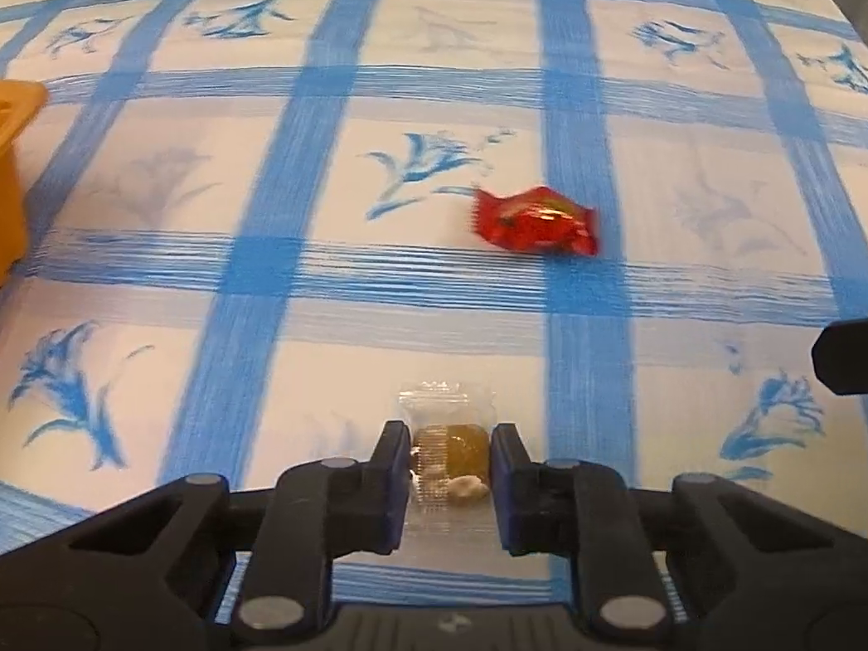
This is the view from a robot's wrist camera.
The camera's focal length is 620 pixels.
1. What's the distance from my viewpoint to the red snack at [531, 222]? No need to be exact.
About 21 cm.
